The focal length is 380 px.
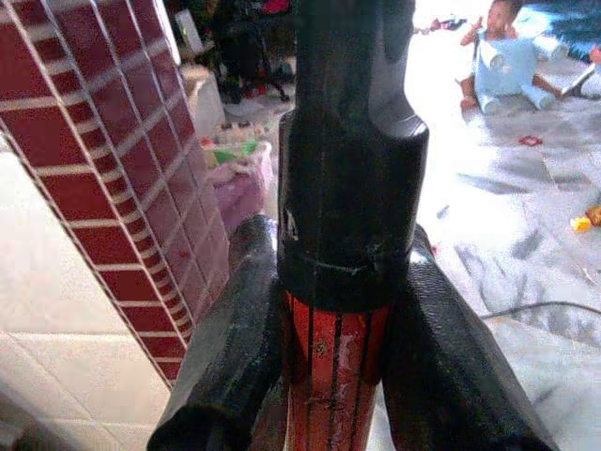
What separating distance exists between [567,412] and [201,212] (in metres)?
0.834

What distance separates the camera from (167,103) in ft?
1.209

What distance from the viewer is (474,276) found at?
41.26 inches

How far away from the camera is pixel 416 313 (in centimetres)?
6.1

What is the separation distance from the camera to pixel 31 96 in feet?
0.745

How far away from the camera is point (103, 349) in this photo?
436 mm

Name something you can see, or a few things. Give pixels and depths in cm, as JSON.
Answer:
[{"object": "red handle", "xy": [333, 376], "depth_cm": 7.2}]

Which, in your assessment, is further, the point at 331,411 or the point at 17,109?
the point at 17,109

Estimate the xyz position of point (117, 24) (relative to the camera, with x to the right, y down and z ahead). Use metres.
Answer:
(-0.139, -0.150, 0.286)

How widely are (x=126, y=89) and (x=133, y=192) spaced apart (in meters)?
0.078

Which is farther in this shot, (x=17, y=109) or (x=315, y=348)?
(x=17, y=109)

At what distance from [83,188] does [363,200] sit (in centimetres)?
27.4

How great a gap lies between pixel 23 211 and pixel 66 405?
428 millimetres

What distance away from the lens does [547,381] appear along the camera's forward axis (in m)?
0.825

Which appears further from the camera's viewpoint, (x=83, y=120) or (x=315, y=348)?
(x=83, y=120)

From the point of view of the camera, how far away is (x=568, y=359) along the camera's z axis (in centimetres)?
85.2

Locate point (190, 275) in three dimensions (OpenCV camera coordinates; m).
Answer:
(-0.116, 0.052, 0.394)

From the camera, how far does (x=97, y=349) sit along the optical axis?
440 mm
